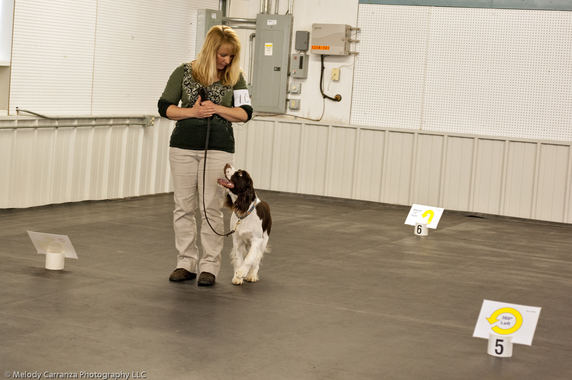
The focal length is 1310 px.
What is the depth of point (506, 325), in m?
7.33
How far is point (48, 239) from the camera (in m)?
9.99
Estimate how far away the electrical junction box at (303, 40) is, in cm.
2002.5
